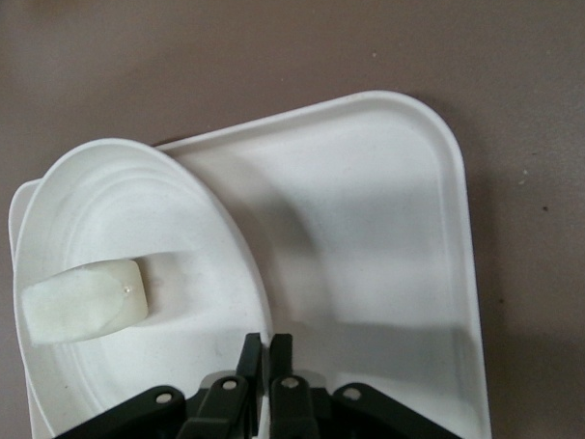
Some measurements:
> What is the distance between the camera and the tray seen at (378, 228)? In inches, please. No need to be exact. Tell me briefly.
6 in.
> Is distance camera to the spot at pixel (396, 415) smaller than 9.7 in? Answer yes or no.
Yes
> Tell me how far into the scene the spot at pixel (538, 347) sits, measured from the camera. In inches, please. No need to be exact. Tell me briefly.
Looks like 5 in.
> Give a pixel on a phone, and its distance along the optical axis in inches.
I'd need a view that shows the phone, and this one doesn't.
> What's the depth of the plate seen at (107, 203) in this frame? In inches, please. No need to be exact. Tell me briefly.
Roughly 9 in.
